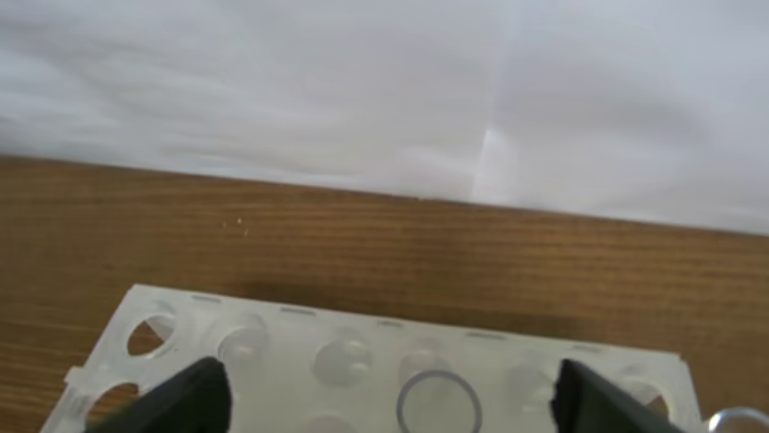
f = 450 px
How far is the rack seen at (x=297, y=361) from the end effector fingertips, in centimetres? 4.5
